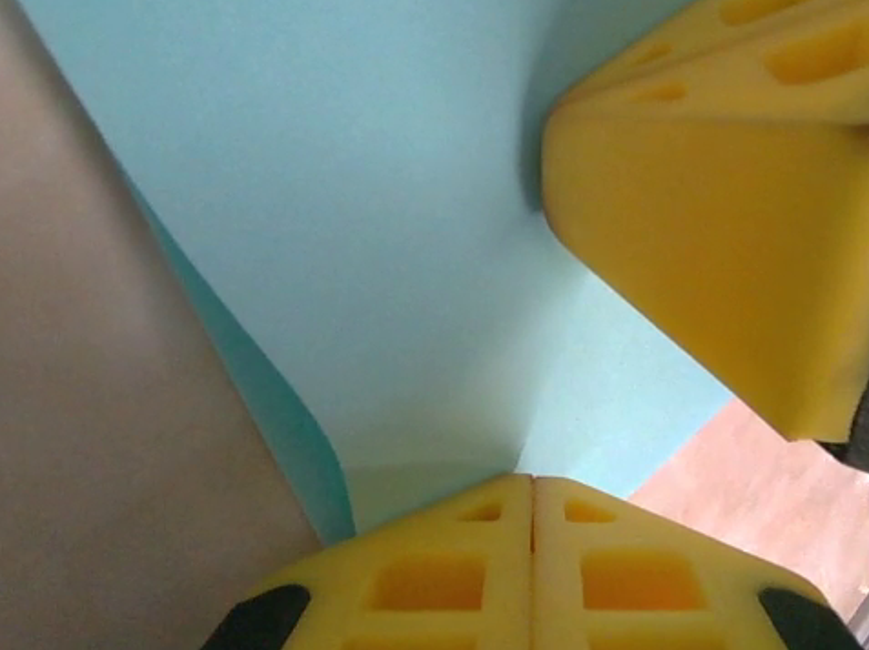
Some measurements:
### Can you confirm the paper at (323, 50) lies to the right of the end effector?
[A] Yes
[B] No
B

